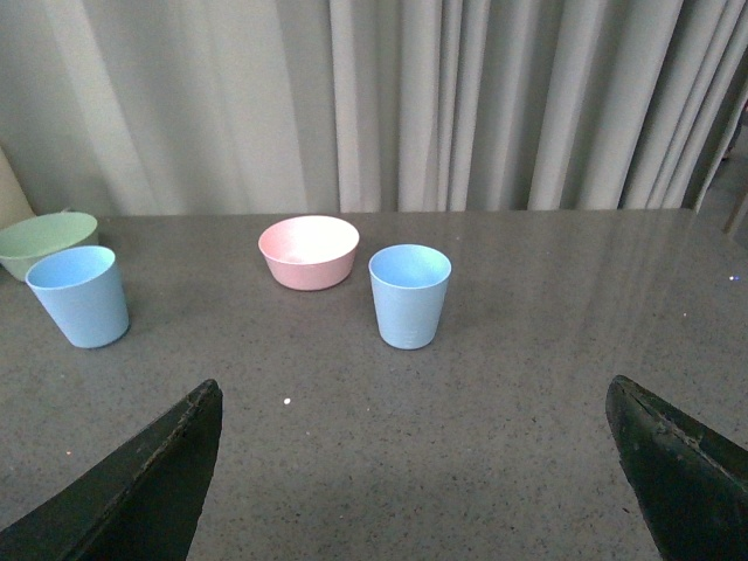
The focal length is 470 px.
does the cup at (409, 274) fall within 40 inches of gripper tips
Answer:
Yes
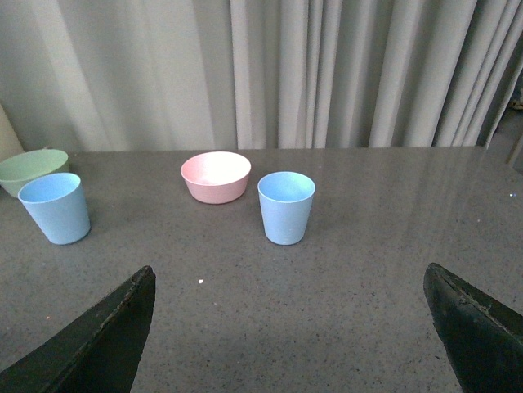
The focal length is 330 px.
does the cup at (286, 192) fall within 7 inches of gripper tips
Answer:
No
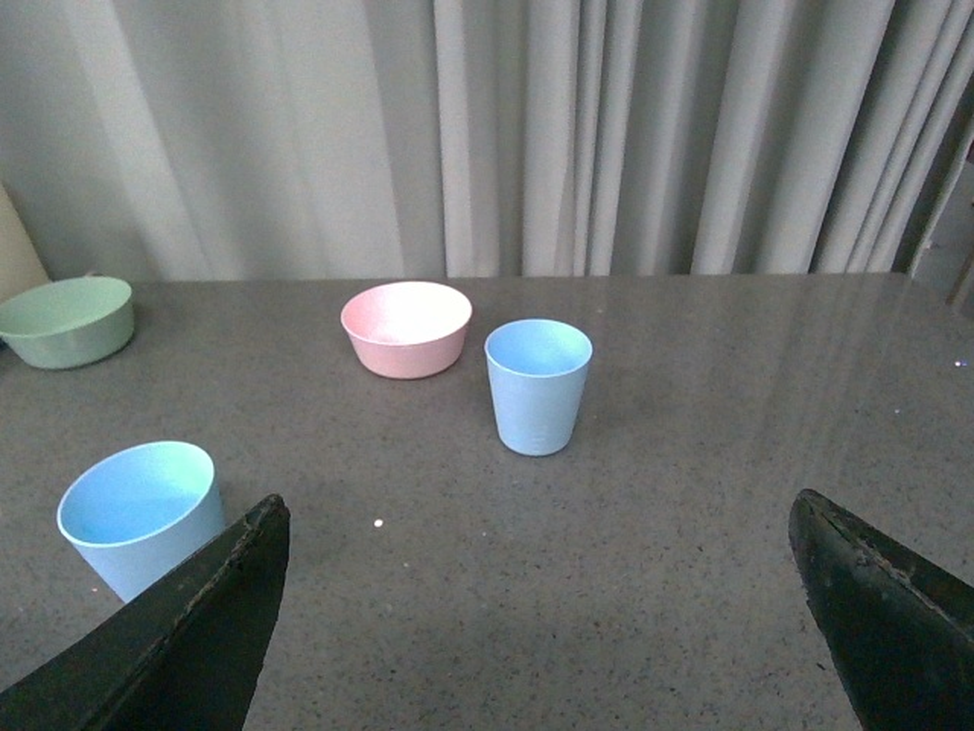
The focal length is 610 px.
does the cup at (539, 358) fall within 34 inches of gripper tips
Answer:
Yes
